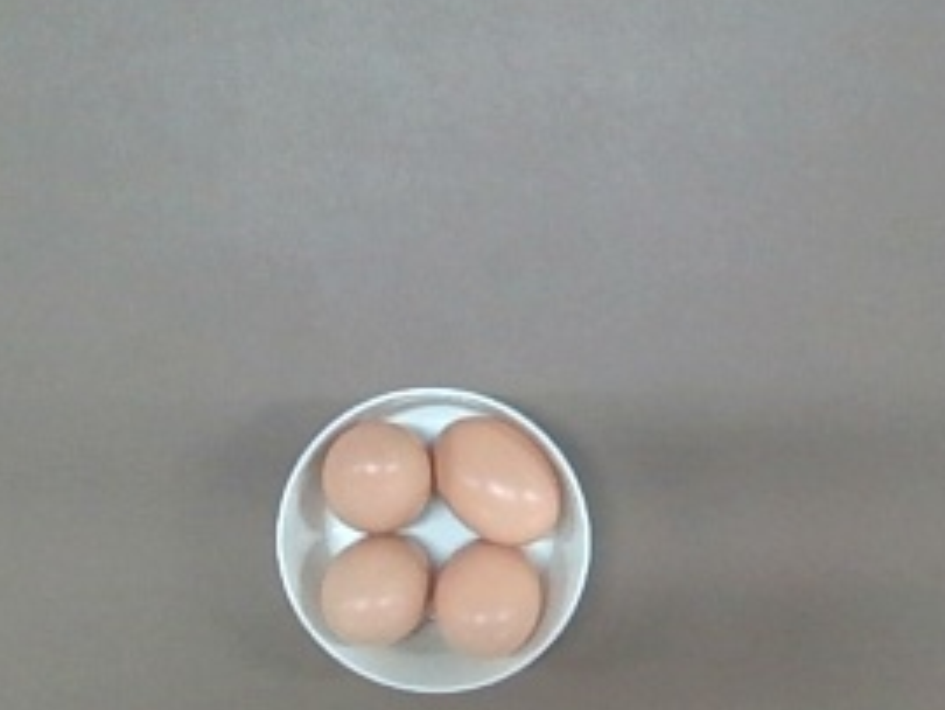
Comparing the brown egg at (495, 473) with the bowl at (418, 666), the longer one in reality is the bowl.
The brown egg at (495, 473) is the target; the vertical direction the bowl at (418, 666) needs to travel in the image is up.
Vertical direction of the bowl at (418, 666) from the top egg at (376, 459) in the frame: down
